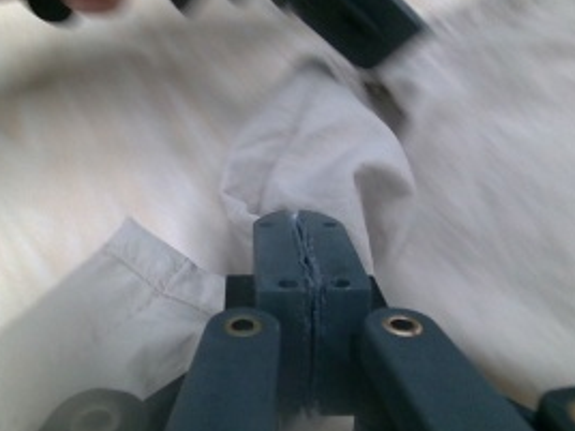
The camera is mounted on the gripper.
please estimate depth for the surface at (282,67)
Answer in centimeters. It's about 21.0 centimeters away.
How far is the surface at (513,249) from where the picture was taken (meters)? Depth: 0.155 meters.
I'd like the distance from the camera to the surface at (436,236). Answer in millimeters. The surface at (436,236) sits about 159 millimeters away.
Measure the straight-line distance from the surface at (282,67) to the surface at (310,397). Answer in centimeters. 16.2 centimeters
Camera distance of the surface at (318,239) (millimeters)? It's about 95 millimeters away.
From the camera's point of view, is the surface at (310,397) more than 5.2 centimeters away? Yes
